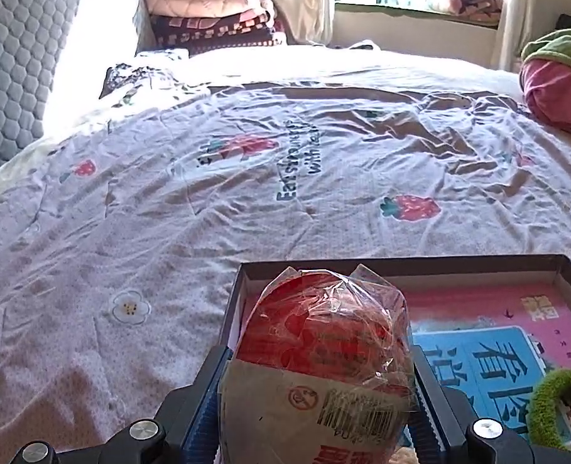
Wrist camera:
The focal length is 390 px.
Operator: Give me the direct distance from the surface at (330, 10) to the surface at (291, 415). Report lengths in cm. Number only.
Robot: 273.0
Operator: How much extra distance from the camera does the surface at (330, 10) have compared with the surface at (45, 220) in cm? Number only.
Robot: 189.1
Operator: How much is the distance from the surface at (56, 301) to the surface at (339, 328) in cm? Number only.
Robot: 30.6
